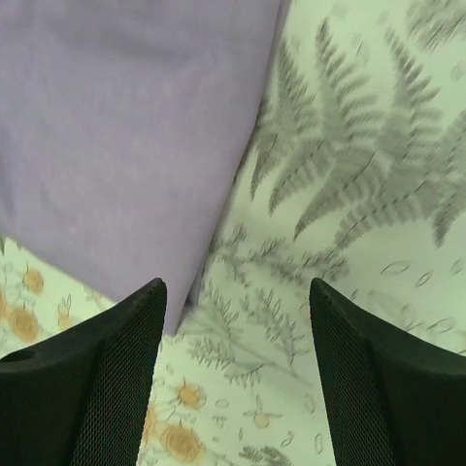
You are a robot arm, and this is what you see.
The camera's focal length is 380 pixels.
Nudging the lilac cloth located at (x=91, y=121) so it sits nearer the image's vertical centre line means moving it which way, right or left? right
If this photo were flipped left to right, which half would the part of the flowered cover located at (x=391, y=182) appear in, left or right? left
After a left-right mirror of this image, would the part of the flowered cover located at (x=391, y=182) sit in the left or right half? left
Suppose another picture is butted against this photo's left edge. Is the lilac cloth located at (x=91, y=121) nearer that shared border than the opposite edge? yes
